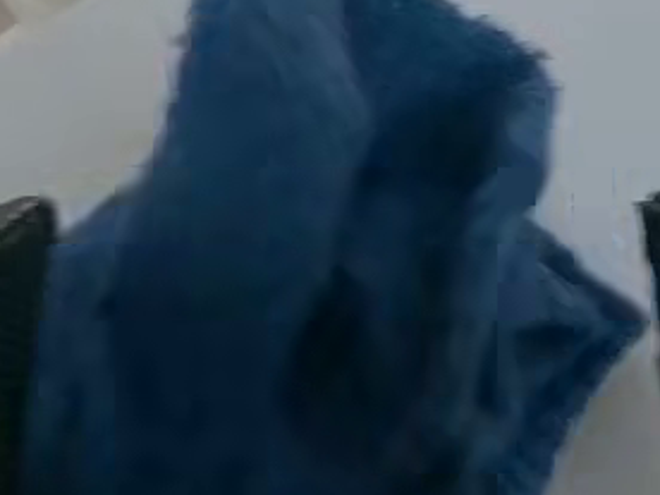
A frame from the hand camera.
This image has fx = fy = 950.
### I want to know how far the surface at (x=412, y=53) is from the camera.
The depth is 0.106 m.

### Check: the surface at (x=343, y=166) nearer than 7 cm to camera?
No

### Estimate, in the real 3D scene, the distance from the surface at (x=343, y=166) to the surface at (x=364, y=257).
About 0.009 m, straight-line.

